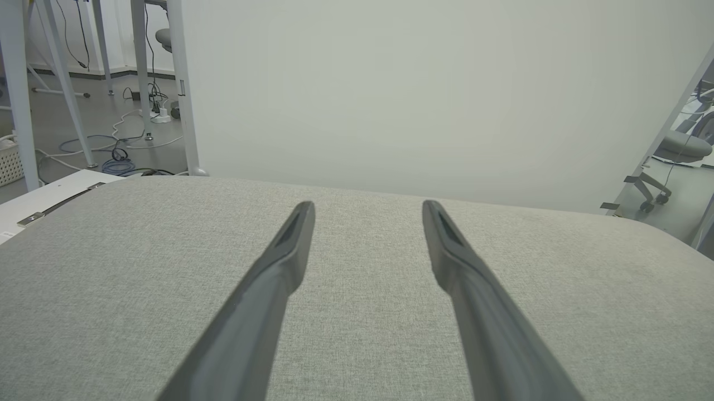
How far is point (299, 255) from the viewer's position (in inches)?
3.24

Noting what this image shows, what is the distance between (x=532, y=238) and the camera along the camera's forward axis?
0.394 m

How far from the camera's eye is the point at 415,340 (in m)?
0.228

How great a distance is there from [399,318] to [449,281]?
0.187m

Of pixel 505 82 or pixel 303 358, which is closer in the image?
pixel 303 358

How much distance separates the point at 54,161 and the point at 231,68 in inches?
44.97

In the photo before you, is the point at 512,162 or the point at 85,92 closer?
the point at 512,162

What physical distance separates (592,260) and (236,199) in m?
0.504

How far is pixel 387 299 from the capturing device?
26.1 cm

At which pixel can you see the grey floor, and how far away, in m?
(53, 111), 1.596 m

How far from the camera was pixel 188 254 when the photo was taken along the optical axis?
0.277 metres

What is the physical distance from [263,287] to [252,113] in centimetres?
63.0

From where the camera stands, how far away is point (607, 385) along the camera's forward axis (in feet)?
0.703

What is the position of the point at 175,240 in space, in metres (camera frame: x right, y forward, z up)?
(-0.198, 0.294, -0.055)

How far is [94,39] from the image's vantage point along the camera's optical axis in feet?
6.436

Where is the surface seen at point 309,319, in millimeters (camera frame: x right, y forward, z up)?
(-40, 232, -111)

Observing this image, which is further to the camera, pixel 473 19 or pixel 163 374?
pixel 473 19

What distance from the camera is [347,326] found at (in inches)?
9.11

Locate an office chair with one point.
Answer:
(677, 147)
